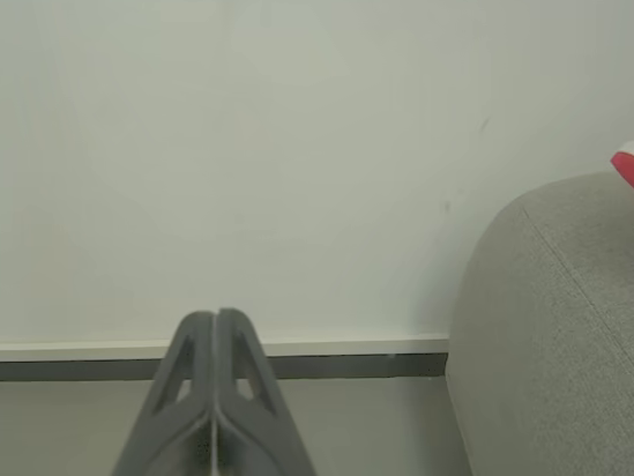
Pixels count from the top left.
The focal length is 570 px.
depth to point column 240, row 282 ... 72.8 cm
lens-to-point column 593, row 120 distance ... 65.0 cm
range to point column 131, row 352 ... 76.6 cm
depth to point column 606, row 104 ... 64.2 cm
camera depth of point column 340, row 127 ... 64.4 cm
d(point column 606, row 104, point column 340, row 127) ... 27.2 cm
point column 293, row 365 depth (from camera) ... 78.6 cm
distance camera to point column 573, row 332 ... 39.5 cm
